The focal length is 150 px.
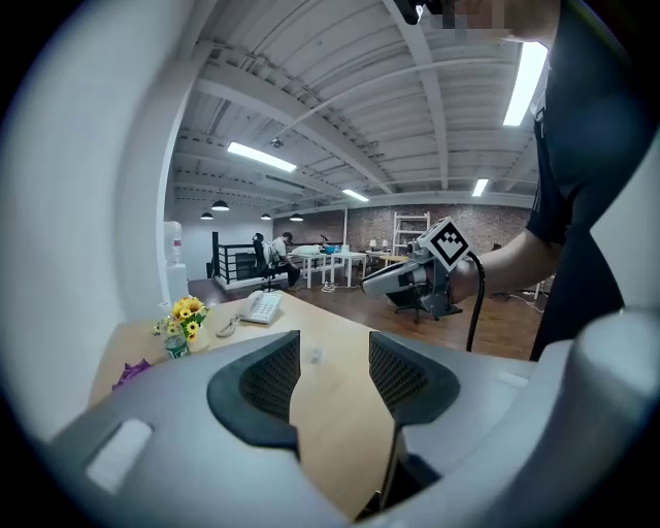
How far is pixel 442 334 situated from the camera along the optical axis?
1.70 meters

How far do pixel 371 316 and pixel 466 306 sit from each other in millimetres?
2051

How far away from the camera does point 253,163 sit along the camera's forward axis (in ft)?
9.64

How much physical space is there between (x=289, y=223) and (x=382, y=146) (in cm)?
426.2

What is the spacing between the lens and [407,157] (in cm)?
276.4

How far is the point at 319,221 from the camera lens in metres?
5.83

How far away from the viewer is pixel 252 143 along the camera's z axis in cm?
240.0

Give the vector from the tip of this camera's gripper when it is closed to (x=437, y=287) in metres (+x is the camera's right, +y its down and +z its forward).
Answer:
(0.158, -0.012, 0.106)

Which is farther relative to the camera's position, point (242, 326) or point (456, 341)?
point (456, 341)

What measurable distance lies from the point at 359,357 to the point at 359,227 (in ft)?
17.41

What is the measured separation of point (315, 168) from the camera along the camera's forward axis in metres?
3.71

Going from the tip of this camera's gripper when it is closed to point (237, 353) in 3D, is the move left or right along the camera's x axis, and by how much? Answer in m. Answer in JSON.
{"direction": "left", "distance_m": 0.050}

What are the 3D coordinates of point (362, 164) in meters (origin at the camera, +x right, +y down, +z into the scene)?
(0.624, -1.976, 2.856)

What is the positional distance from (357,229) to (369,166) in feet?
8.56

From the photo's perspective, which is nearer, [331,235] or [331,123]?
[331,123]

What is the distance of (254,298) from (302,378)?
496 mm

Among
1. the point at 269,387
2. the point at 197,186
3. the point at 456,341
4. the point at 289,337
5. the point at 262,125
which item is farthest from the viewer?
the point at 197,186

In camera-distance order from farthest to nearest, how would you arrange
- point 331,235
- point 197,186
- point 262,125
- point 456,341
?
point 331,235, point 197,186, point 262,125, point 456,341

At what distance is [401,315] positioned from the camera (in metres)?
2.33

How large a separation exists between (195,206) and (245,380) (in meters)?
6.46

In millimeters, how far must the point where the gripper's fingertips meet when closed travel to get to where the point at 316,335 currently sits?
555

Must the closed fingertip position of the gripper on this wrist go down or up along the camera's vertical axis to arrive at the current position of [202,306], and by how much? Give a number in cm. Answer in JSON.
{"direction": "down", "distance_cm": 10.9}

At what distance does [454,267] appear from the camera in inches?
8.62

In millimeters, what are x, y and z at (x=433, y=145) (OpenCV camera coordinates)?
(1864, -2115, 2166)

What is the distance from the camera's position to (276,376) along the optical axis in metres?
0.07

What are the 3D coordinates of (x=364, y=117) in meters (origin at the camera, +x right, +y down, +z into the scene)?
(0.490, -2.166, 1.818)
